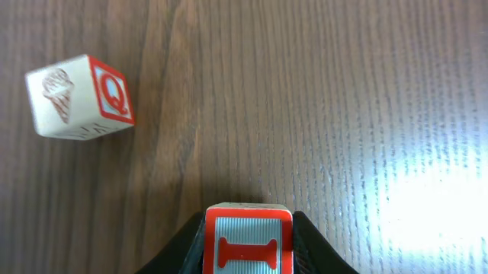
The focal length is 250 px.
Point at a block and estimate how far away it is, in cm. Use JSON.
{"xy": [77, 87], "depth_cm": 10.7}
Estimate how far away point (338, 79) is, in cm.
12.6
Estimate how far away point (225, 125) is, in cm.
12.9
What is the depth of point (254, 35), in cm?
13.2
